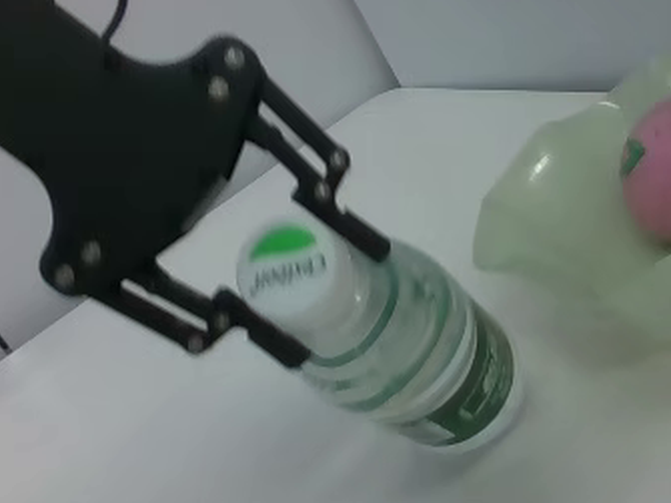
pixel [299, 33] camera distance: 949 mm
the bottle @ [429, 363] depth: 439 mm
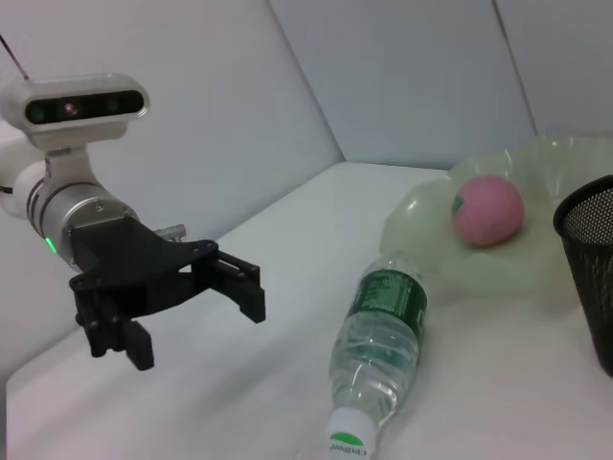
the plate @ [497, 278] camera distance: 446 mm
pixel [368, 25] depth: 721 mm
